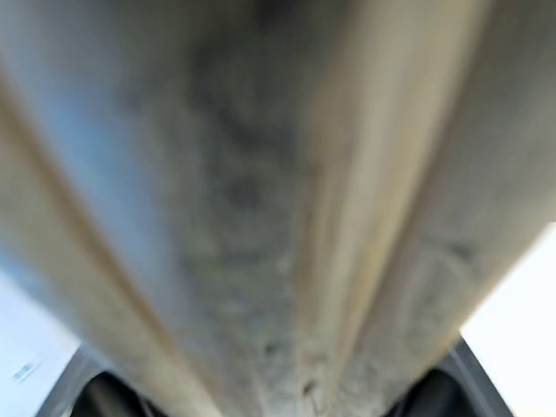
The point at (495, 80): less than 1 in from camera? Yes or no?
no
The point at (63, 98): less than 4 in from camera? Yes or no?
yes
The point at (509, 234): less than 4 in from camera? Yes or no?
yes
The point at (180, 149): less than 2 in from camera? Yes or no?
no
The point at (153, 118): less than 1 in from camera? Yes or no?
no
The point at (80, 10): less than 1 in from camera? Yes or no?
no
